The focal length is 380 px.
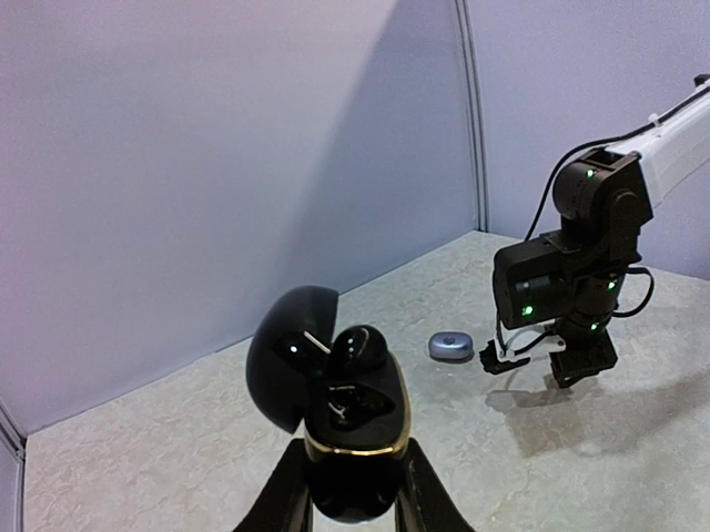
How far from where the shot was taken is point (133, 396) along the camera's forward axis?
50.4cm

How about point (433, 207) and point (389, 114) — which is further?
point (433, 207)

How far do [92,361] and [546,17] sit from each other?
3.774 ft

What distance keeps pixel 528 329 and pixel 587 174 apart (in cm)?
17.1

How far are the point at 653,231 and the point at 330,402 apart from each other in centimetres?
88.1

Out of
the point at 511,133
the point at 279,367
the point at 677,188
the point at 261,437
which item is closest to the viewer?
the point at 279,367

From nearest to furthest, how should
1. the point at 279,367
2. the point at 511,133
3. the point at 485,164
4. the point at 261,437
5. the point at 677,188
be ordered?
the point at 279,367, the point at 261,437, the point at 677,188, the point at 511,133, the point at 485,164

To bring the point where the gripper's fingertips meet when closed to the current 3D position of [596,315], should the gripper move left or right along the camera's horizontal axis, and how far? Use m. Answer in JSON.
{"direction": "right", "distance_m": 0.226}

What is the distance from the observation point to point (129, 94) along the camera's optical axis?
0.451 metres

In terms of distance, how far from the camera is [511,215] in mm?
970

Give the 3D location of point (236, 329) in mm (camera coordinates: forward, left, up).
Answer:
(641, 204, -122)

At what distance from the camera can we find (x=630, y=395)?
0.357 m

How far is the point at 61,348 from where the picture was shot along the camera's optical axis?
1.482 feet

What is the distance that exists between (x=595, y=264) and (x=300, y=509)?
30.4 centimetres

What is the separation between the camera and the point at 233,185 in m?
0.588

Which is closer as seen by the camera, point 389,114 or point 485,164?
point 389,114

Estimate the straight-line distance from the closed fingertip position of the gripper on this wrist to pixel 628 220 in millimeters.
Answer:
277

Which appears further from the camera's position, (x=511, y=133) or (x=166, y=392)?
(x=511, y=133)

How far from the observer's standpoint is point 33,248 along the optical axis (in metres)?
0.407

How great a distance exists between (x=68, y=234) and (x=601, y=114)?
1.034 metres

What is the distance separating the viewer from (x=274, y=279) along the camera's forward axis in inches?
26.43

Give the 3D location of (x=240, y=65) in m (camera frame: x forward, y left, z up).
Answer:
(0.546, 0.184, 0.322)

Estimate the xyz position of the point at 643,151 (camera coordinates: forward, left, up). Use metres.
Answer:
(0.235, -0.238, 0.090)

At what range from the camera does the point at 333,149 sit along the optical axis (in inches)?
27.33

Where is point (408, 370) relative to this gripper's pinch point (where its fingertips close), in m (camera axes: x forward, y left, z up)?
(0.407, -0.078, -0.098)

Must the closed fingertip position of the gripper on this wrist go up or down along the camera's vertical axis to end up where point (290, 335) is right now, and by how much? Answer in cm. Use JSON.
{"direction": "up", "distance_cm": 3.7}

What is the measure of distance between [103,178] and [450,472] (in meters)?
0.581
